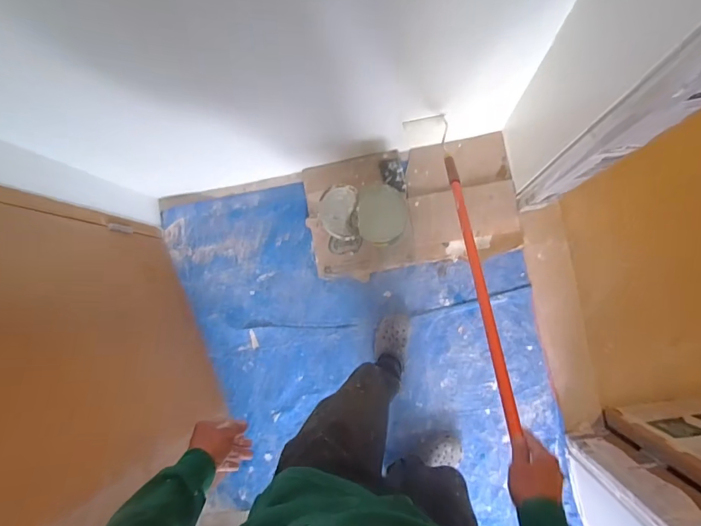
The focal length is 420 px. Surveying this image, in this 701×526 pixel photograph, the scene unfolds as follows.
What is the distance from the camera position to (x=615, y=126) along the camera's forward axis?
0.72 m

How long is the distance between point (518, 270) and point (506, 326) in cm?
17.9

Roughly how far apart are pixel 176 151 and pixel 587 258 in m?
1.48

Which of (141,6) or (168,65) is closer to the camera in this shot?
(141,6)

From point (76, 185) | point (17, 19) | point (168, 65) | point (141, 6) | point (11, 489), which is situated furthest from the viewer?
point (76, 185)

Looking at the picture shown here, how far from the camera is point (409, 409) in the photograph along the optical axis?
132.7cm

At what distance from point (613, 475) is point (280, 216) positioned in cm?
115.6

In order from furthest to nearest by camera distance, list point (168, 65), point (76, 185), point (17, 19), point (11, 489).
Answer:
point (76, 185), point (168, 65), point (17, 19), point (11, 489)

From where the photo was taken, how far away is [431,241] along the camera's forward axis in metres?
1.35

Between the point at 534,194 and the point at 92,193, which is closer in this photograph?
the point at 534,194

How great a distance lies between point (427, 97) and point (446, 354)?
0.77 metres

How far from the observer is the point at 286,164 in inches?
57.53

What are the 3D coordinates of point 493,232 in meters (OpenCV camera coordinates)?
(0.454, -0.098, 1.341)

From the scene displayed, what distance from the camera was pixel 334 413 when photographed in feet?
2.39

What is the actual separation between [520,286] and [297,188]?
794 millimetres

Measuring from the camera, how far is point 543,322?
130.0cm

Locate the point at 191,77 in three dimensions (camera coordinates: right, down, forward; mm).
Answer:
(-469, -546, 1243)

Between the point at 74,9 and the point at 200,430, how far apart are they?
1067mm

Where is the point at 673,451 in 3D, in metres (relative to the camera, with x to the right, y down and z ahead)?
(0.739, 0.431, 0.967)

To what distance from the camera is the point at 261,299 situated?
1423mm

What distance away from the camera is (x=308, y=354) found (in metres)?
1.40

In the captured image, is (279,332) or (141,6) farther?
(279,332)

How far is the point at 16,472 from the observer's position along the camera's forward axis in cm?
67.6
